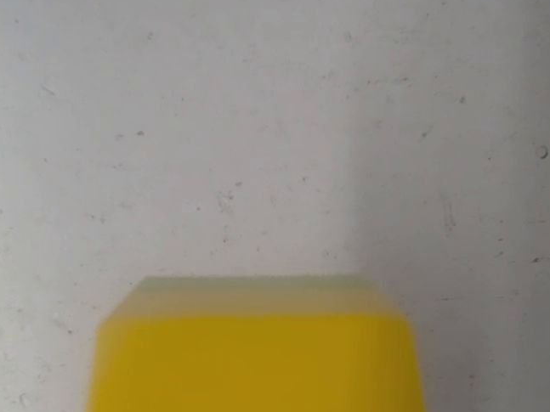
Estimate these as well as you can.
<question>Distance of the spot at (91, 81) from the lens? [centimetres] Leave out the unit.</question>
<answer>15.5</answer>
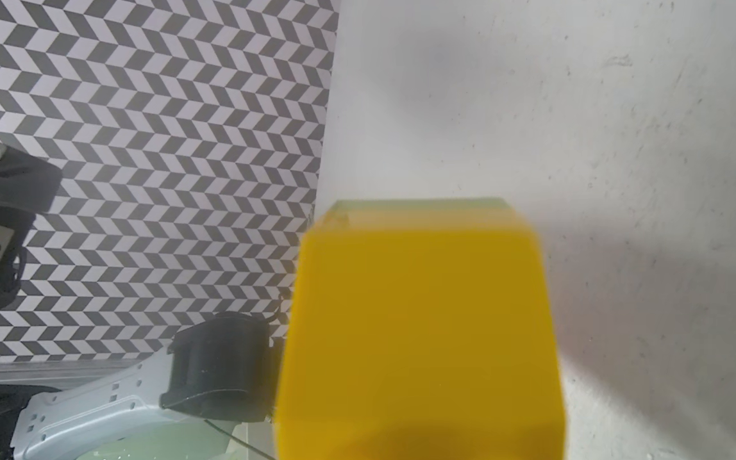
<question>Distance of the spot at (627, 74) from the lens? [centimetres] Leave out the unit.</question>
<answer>11.7</answer>
